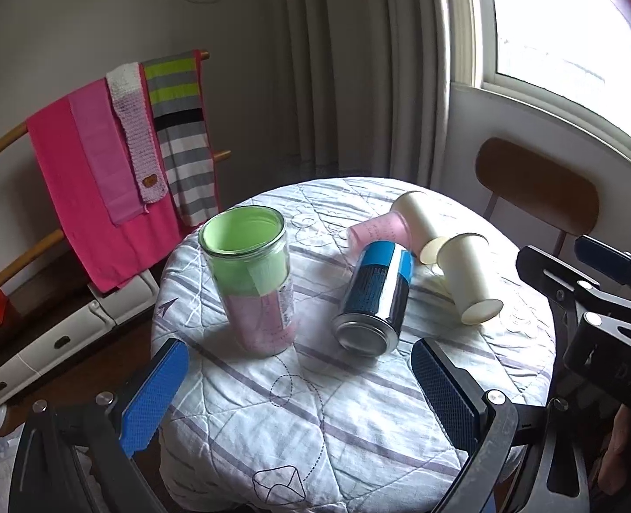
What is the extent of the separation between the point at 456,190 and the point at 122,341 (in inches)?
63.42

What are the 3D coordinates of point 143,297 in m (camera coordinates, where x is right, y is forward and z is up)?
(-0.781, 1.036, -0.186)

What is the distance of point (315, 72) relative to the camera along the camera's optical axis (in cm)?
96.8

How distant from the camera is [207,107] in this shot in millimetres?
1114

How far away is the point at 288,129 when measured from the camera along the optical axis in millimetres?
1342

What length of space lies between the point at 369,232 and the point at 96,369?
137.1 centimetres

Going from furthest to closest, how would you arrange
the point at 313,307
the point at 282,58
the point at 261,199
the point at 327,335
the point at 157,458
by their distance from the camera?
the point at 282,58
the point at 157,458
the point at 261,199
the point at 313,307
the point at 327,335

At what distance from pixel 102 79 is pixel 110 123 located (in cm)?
18.7

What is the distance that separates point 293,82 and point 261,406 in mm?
1362

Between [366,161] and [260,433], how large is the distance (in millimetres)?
1104

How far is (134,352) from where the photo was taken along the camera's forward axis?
3.251 ft

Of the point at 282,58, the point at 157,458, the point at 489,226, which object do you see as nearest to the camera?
the point at 489,226

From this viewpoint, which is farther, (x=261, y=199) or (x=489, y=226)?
(x=261, y=199)

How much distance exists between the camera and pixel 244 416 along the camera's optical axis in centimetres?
19.9

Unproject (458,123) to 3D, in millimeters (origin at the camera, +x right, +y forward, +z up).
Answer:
(496, 748, 456)

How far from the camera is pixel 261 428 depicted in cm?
19.2

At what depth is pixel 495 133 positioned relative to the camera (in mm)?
665

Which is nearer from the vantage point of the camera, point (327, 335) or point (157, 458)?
point (327, 335)

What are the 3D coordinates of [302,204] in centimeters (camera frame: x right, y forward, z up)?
(-2.3, 47.8, 9.4)

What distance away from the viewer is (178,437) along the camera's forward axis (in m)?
0.185

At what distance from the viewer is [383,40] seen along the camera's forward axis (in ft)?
2.241

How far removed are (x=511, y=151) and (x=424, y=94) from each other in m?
0.329

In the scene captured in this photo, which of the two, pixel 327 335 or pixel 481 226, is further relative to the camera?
pixel 481 226
